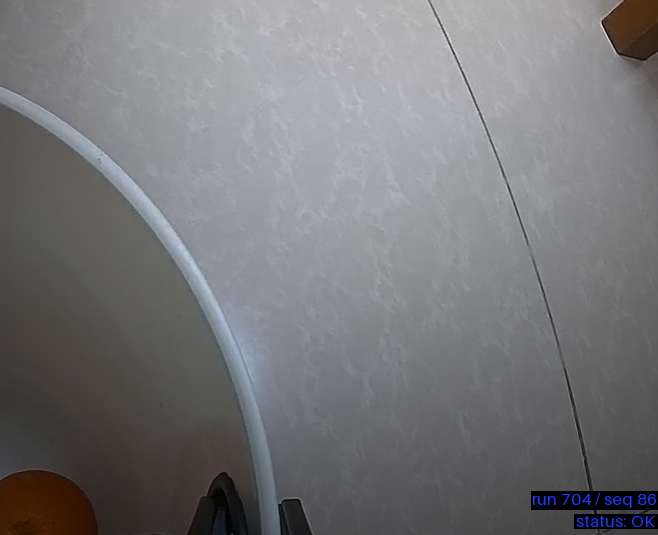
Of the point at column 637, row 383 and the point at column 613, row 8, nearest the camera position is the point at column 637, row 383.
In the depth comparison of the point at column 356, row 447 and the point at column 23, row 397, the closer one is the point at column 23, row 397.
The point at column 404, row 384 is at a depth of 40.6 centimeters.
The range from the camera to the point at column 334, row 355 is 39.7 centimeters.
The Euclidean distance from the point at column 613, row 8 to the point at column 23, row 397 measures 72.9 centimeters.
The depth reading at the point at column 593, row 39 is 61.7 centimeters.
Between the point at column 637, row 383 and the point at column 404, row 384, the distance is 22.4 centimeters.
